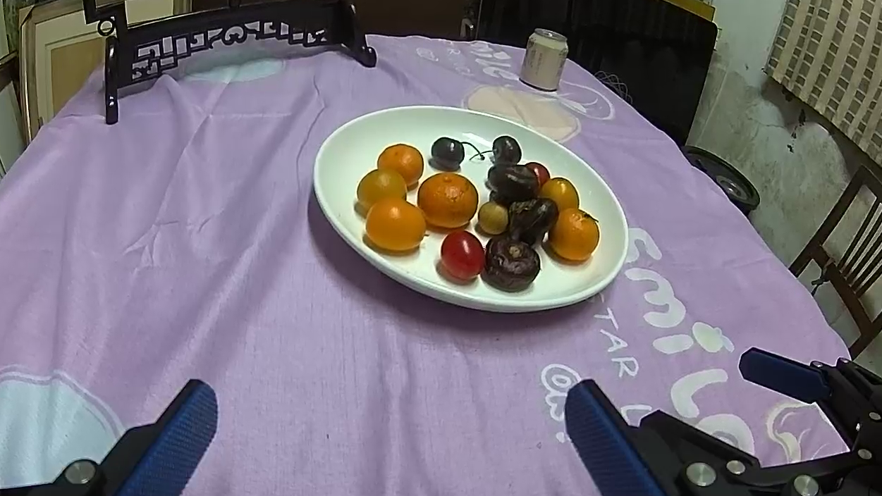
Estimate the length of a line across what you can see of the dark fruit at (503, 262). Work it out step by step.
Real size ≈ 3.7 cm
Endpoints: (485, 255), (536, 275)
Apparent size = √((536 - 485)² + (275 - 255)²) = 55 px
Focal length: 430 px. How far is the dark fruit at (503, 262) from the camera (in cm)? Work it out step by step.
Depth = focal length × real size / apparent size = 430 × 3.7 / 55 = 28.9 cm
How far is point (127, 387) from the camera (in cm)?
20.1
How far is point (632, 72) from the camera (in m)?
1.245
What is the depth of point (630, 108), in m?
0.601
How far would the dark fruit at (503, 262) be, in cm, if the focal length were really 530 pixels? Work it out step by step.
Depth = focal length × real size / apparent size = 530 × 3.7 / 55 = 35.7 cm
